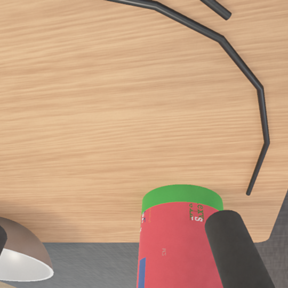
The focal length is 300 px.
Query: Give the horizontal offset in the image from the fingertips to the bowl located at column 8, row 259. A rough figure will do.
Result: Left by 14cm
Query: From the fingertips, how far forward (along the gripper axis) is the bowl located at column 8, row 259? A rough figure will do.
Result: About 17cm
